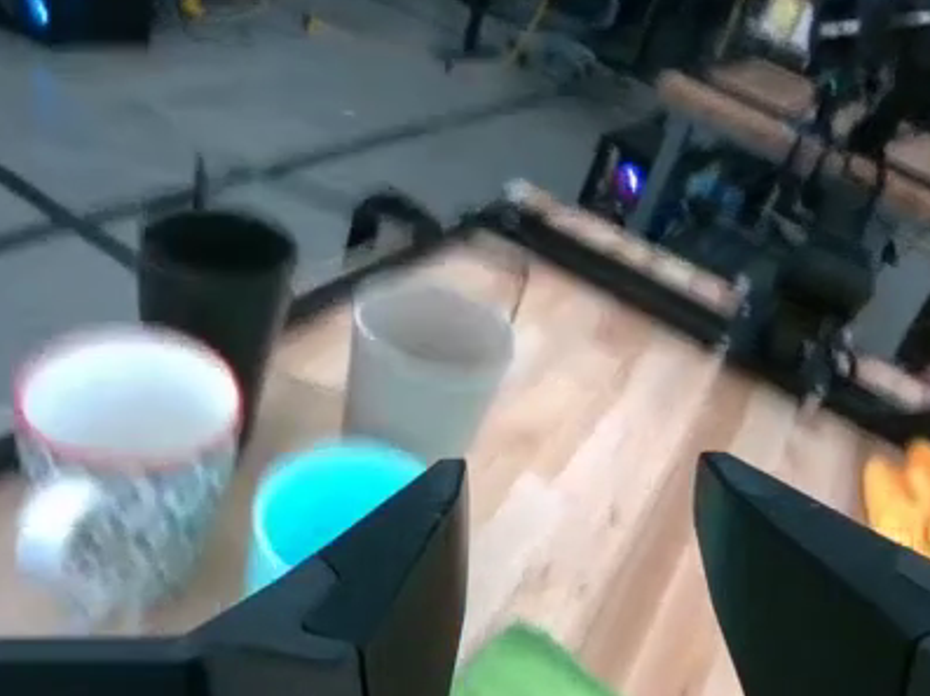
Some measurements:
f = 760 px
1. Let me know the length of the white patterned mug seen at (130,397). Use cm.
12.8cm
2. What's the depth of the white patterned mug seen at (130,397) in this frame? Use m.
0.319m
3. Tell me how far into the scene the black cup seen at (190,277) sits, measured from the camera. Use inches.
13.8in
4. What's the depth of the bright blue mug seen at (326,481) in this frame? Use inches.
13.3in
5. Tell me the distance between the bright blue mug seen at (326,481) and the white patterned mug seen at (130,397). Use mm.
90mm
